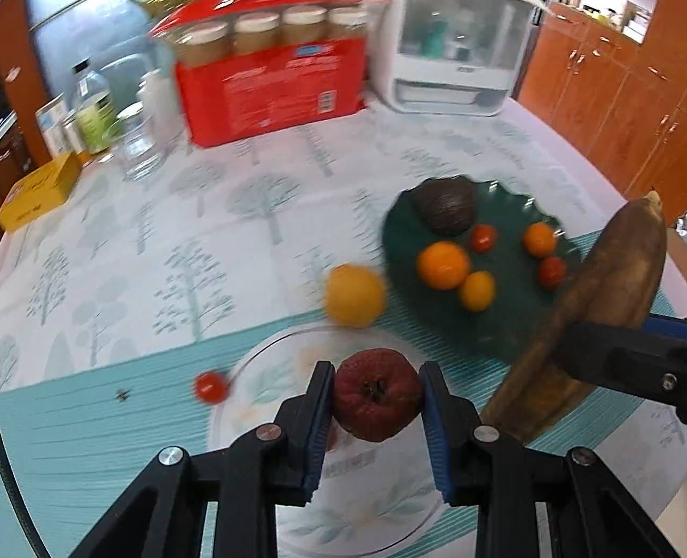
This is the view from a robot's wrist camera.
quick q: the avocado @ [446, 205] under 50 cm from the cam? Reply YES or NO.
YES
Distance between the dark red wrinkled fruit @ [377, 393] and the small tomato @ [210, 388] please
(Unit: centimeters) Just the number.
18.1
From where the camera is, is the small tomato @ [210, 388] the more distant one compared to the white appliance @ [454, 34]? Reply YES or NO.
NO
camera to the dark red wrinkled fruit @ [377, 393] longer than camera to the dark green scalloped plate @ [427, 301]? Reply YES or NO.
NO
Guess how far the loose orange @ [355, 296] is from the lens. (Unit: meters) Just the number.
0.256
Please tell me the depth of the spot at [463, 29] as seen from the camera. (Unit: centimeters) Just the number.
39.8
